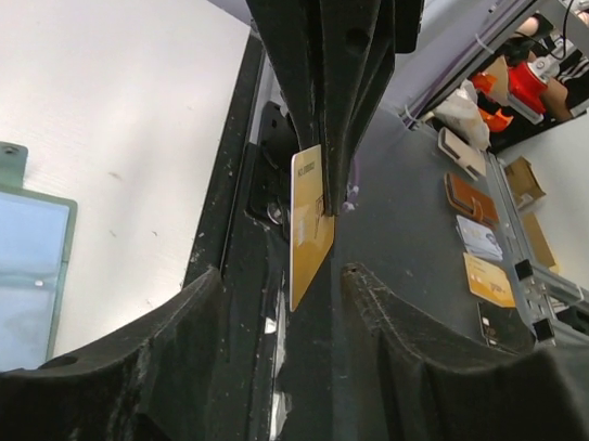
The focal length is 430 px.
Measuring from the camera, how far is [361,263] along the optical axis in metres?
0.510

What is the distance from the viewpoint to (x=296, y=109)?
0.536 ft

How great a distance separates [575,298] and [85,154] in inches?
31.60

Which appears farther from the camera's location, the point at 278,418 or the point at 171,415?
the point at 278,418

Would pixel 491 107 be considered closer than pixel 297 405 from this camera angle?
No

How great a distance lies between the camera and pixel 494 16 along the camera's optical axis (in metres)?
0.653

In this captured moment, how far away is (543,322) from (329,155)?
62.9 centimetres

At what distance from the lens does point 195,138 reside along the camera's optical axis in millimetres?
476

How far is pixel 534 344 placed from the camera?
0.616 meters

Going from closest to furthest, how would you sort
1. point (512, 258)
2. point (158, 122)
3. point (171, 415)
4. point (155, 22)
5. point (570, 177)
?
point (171, 415)
point (158, 122)
point (155, 22)
point (512, 258)
point (570, 177)

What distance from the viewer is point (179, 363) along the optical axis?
8.3cm

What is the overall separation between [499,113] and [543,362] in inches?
39.78

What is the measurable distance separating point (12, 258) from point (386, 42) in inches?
11.26

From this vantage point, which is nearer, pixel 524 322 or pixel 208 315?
pixel 208 315

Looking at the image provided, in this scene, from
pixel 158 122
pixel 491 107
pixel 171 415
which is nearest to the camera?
pixel 171 415

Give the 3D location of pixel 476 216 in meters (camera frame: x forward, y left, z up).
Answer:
(0.710, -0.308, 0.007)

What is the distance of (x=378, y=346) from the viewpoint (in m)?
0.079

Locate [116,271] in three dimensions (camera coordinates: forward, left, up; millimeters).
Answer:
(345, 144, -41)

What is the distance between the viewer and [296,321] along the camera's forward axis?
0.413 metres

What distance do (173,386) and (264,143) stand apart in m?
0.461

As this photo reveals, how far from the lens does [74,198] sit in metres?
0.359

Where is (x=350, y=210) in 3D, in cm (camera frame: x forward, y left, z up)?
(55.4, -7.4, 1.3)

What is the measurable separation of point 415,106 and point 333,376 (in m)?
0.561
